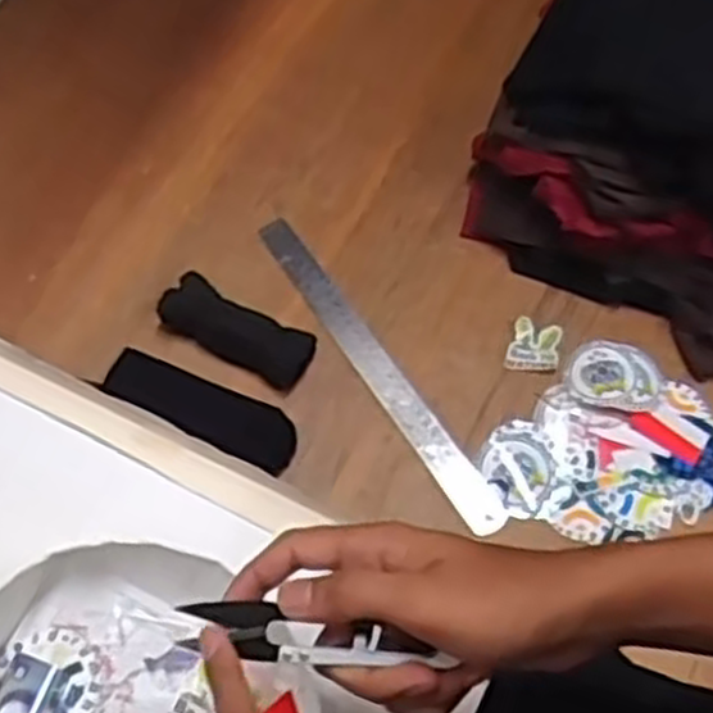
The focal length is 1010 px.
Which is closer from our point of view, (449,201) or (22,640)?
(22,640)

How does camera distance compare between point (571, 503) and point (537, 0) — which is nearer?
point (571, 503)

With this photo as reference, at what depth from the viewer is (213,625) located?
1.403 feet

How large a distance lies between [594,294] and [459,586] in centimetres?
49.7

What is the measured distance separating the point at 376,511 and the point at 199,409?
0.159m

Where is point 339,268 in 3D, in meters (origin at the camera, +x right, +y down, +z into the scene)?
(-0.014, -0.073, 0.842)

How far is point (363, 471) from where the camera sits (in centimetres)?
78.4

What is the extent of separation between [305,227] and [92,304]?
189 mm

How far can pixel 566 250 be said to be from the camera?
83.1 cm

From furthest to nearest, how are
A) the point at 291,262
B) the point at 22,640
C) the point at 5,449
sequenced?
the point at 291,262
the point at 5,449
the point at 22,640

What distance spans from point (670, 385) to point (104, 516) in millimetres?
457

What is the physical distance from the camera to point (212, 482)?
0.595 metres

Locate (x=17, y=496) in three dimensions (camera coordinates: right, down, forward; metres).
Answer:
(-0.197, 0.082, 0.592)

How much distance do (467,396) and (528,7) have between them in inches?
15.91

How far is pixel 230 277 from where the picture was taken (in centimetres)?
85.7

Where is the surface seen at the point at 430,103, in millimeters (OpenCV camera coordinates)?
(68, -232, 929)

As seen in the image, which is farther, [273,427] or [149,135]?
[149,135]

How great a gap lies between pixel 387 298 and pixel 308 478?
16.4cm

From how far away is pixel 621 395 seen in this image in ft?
2.597

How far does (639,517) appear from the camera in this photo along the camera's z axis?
2.483 feet

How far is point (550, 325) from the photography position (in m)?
0.839

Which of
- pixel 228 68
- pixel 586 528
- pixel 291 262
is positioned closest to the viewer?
pixel 586 528

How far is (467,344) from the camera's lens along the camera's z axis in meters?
0.817
